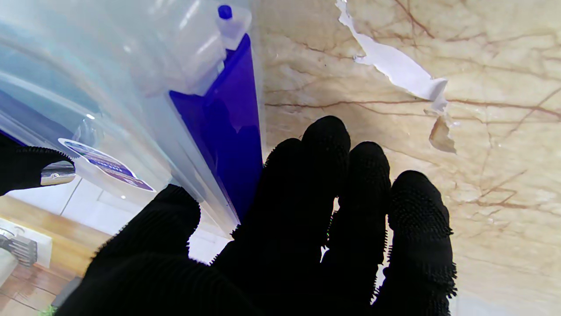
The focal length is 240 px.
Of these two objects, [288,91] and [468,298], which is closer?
[288,91]

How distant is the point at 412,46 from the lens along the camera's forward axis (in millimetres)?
94

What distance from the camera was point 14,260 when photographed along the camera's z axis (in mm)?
415

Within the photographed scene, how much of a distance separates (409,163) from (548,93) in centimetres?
7.4

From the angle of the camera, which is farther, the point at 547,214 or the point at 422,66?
the point at 547,214

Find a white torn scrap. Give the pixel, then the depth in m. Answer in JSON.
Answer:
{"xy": [395, 66], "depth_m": 0.103}

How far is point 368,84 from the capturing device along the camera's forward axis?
0.116 m

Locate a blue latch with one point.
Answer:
[223, 131]

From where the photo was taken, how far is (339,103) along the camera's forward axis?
0.436ft

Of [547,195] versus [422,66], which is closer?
[422,66]

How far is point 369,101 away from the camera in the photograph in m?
0.125

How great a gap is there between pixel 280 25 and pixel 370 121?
0.072 metres

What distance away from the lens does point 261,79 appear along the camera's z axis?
138 millimetres

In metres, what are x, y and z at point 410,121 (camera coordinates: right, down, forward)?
(0.072, -0.024, 0.127)

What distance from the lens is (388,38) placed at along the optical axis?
94mm

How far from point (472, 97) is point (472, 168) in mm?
59

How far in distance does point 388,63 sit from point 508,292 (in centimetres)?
41.3

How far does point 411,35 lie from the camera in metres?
0.091

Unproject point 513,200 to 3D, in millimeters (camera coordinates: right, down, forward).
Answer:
(156, 22, 153)
